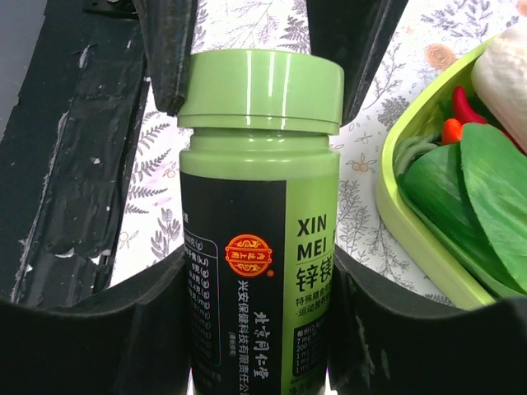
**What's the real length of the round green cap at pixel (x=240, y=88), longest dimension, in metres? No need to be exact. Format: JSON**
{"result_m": 0.04}

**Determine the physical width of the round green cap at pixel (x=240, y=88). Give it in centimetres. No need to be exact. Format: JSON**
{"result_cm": 2}

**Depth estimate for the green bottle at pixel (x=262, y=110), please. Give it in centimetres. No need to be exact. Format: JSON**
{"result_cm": 8}

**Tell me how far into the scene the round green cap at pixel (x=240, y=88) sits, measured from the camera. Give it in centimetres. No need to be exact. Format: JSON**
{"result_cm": 8}

